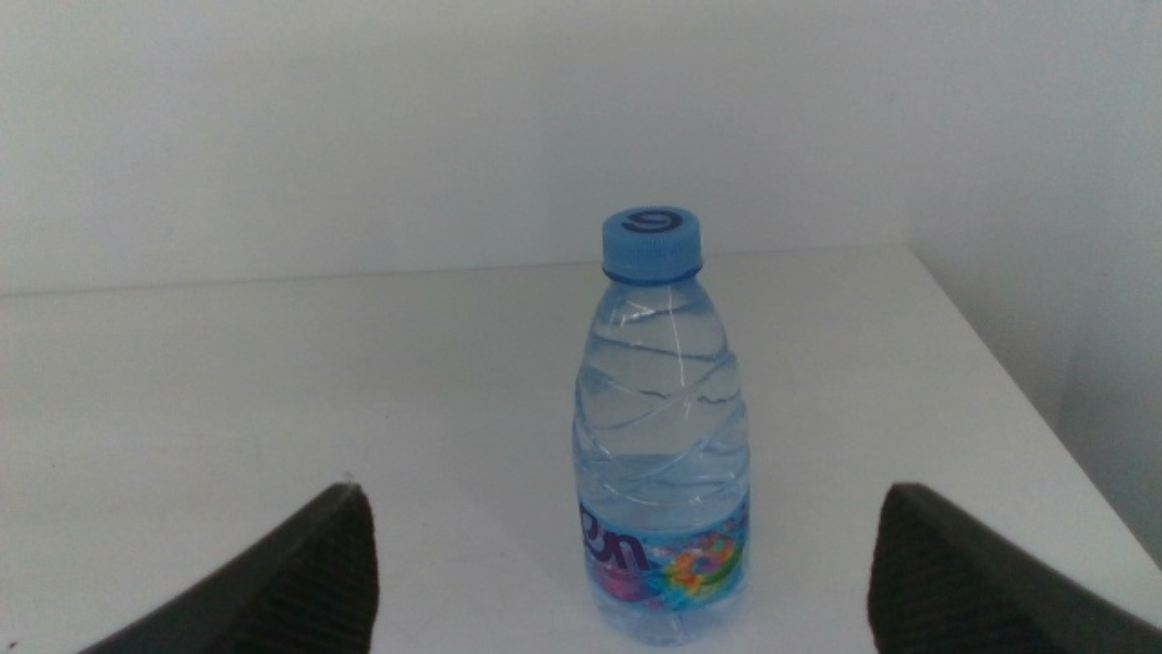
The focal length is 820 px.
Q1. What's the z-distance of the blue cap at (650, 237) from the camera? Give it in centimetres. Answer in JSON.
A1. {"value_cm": 24.8}

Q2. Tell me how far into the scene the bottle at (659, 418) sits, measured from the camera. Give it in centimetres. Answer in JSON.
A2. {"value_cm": 26.8}

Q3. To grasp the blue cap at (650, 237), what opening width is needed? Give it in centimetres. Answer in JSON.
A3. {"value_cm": 2.9}

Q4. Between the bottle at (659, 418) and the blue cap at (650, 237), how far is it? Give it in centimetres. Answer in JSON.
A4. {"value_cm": 6.1}

